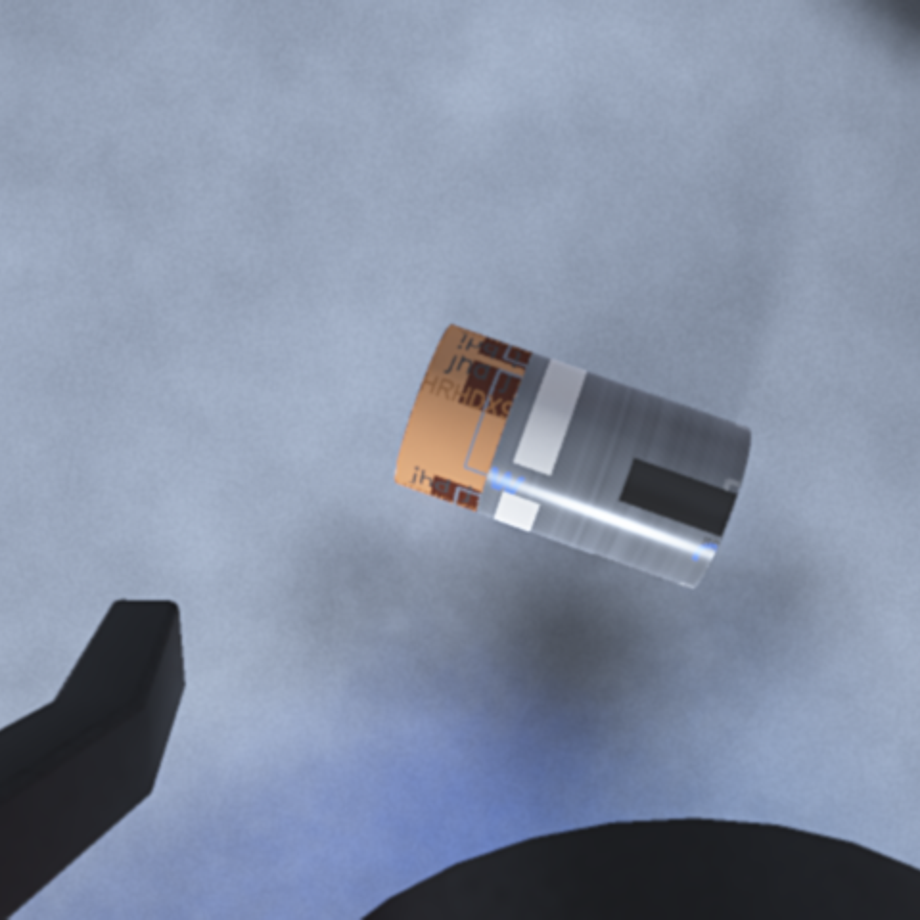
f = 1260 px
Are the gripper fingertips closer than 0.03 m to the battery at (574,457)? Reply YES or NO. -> NO
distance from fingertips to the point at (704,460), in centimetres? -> ~7.4 cm
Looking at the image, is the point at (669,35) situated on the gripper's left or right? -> right
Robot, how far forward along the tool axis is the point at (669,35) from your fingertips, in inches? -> ~5.2 in
